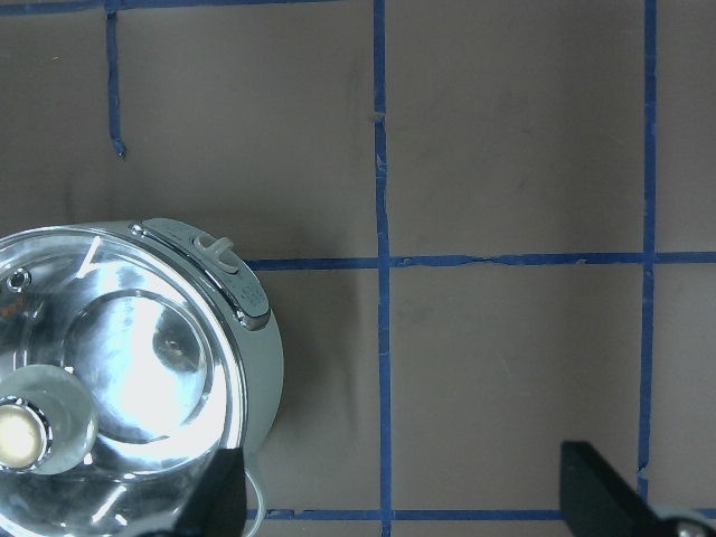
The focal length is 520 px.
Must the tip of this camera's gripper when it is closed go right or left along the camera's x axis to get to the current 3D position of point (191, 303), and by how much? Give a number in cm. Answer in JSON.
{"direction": "left", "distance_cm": 12.7}

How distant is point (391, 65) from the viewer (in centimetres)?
46.0

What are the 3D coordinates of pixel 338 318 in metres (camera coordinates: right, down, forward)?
(-0.020, 0.045, 0.476)

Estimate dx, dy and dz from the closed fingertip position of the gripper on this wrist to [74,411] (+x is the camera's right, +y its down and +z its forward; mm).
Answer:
(-184, 28, 152)

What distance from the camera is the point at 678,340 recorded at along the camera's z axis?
464 millimetres

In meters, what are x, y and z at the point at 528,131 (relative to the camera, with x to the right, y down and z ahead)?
(0.148, -0.121, 0.459)

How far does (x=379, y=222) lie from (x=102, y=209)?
10.07 inches

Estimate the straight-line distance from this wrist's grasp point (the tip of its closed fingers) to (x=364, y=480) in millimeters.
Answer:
353

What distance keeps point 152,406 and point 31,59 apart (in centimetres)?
33.4

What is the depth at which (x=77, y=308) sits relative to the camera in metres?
0.436

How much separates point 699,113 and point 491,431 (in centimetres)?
33.5

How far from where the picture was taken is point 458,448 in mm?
478

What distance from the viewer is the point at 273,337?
0.419m

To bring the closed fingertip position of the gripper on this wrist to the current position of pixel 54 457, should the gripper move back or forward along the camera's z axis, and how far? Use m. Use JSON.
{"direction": "forward", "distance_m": 0.145}

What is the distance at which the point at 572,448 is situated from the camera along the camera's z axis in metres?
0.138

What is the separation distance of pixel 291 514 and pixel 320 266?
235 mm

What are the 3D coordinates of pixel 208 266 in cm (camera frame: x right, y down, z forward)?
(-10.7, -0.1, 36.7)

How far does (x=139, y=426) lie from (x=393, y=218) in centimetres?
28.4

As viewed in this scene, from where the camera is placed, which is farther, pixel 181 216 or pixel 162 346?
pixel 181 216

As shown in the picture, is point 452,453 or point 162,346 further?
point 452,453

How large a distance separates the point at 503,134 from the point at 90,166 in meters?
0.376

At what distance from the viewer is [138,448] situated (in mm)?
438

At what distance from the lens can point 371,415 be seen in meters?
0.480

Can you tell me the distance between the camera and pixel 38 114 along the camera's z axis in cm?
47.6
